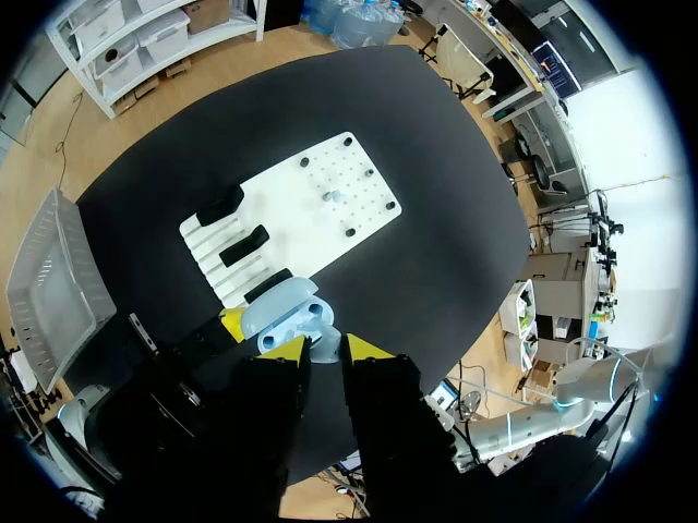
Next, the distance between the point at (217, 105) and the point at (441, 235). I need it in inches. ~17.5 inches
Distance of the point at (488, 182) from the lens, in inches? 17.2 inches.
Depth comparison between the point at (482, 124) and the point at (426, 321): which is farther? It's the point at (482, 124).
